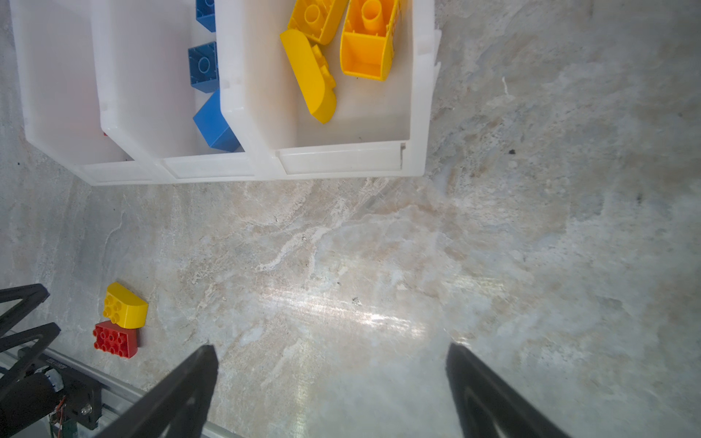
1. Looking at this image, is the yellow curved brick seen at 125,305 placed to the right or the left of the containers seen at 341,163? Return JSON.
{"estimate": "left"}
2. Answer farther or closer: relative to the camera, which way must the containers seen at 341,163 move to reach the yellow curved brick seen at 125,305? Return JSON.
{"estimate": "farther"}
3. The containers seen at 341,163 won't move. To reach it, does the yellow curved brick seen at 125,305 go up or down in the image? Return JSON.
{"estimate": "up"}
